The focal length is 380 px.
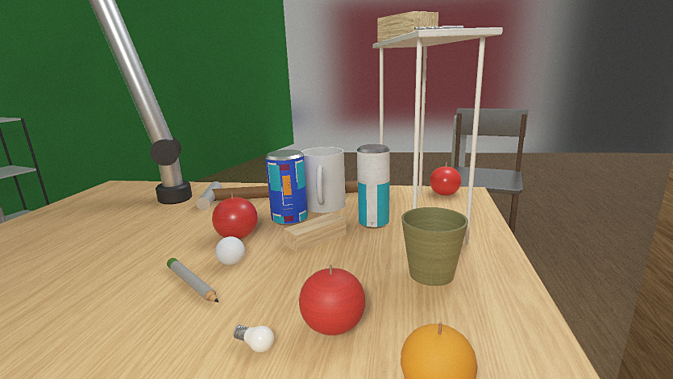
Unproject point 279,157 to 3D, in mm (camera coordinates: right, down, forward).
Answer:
(-94, -52, 622)

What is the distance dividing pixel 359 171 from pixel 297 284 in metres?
0.218

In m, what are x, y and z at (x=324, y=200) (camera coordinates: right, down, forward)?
(-0.022, 0.020, 0.696)

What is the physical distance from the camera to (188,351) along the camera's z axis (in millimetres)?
370

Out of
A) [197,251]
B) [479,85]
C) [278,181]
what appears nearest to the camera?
[479,85]

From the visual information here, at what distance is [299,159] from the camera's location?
2.078ft

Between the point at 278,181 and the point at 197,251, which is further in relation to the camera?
the point at 278,181

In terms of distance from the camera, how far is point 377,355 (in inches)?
13.99

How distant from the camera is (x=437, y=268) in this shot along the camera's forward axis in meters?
0.450

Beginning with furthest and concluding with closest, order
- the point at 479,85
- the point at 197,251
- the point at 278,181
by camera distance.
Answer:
the point at 278,181 → the point at 197,251 → the point at 479,85

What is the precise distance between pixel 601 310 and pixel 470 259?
171.7 centimetres

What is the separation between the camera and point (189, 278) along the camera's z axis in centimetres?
47.8

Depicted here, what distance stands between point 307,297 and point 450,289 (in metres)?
0.187

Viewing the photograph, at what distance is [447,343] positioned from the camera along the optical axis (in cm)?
28.9

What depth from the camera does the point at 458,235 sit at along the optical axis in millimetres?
435

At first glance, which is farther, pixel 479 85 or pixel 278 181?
pixel 278 181

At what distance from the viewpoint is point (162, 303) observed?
45.1 cm

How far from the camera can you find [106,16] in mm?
677

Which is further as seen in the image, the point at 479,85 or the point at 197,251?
the point at 197,251

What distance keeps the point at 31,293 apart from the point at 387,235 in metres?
0.489

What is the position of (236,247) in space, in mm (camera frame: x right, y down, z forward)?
(-136, 79, 517)

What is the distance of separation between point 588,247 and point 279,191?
7.992 ft

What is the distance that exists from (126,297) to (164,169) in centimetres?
36.9
